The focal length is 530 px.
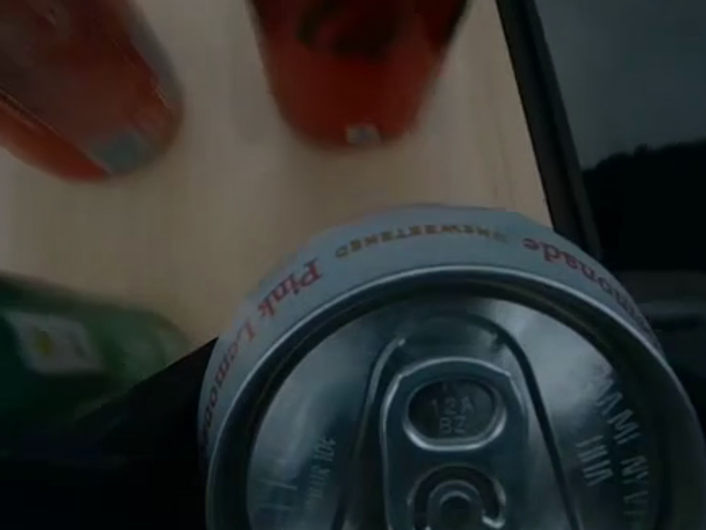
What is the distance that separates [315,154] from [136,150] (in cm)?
6.5

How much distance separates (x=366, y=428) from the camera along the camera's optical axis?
0.066 metres

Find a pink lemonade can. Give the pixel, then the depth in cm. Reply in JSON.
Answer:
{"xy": [444, 388], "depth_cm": 6.6}

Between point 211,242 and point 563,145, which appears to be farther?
point 563,145

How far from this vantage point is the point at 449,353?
0.065 m

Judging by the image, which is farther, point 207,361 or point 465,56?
point 465,56

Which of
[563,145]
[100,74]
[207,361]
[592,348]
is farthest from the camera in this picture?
[563,145]

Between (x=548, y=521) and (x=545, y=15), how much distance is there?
25.0 centimetres

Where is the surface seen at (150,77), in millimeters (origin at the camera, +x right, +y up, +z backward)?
(-66, 62, -174)

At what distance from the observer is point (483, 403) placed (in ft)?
0.216

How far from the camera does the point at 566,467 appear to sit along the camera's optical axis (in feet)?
0.218

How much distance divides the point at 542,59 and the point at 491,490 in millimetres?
231

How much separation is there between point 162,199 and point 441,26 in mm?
123

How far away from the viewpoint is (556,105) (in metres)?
0.243

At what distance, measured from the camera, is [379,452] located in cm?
6.6

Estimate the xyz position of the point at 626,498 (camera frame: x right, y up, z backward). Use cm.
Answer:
(3.6, -3.0, -6.7)

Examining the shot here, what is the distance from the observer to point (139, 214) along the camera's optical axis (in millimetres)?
202

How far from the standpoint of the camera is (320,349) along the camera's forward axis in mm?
65
